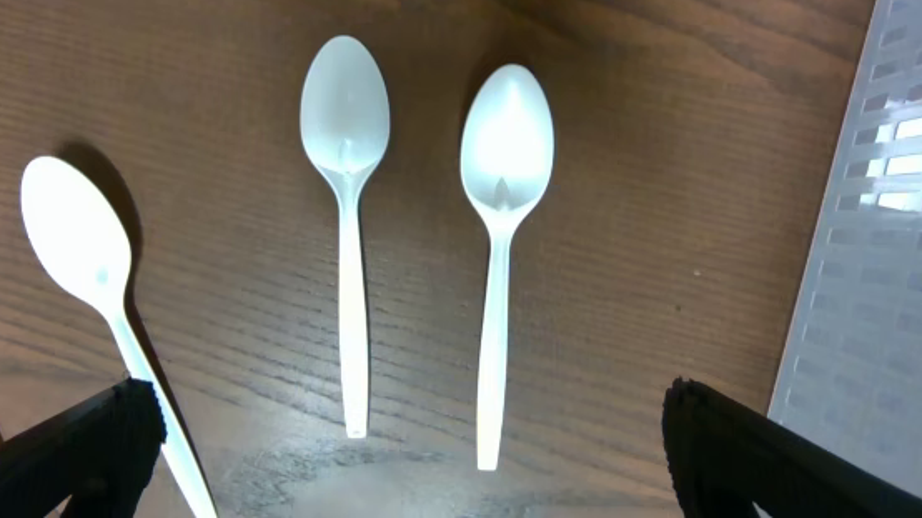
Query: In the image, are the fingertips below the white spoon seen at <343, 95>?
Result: Yes.
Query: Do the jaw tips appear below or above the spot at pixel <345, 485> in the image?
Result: Above.
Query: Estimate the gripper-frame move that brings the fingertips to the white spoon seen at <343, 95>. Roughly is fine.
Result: 0.02 m to the left; 0.02 m up; 0.15 m forward.
